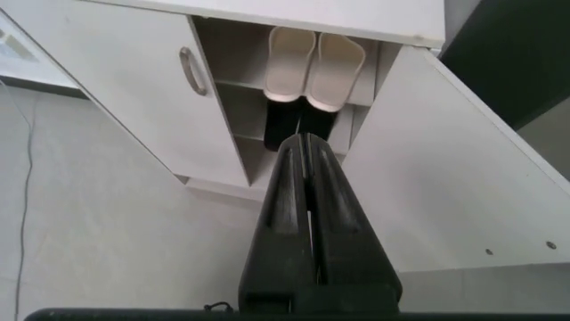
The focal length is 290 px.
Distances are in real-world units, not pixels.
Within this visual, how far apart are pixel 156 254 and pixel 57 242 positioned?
0.40 metres

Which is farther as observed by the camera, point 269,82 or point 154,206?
point 154,206

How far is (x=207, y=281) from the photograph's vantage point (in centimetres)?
106.2

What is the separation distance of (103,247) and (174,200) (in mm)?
311

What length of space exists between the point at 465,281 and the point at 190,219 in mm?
1047

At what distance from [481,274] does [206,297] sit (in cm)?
100.1

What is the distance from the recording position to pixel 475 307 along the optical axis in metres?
1.00

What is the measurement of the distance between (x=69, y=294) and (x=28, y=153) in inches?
26.19

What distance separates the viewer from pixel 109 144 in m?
1.28

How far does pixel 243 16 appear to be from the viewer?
38.2 centimetres

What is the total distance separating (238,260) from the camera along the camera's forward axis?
108.4cm

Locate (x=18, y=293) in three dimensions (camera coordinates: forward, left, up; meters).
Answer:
(1.064, 0.967, -0.495)

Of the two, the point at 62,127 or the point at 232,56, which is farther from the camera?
the point at 62,127

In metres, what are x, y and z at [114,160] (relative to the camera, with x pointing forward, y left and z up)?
(1.253, 0.725, -0.005)

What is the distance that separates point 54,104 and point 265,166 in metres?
1.05

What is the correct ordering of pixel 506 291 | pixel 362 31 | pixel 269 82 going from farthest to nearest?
pixel 506 291 → pixel 269 82 → pixel 362 31

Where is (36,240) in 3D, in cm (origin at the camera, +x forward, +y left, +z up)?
(113.4, 96.4, -31.9)

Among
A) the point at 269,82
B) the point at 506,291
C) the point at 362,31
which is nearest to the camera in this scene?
the point at 362,31

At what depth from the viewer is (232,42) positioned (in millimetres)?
684

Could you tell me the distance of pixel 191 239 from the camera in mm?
1115

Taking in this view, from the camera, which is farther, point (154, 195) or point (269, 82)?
point (154, 195)

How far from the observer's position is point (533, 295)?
1.02 m

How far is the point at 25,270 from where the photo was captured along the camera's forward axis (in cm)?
109.4
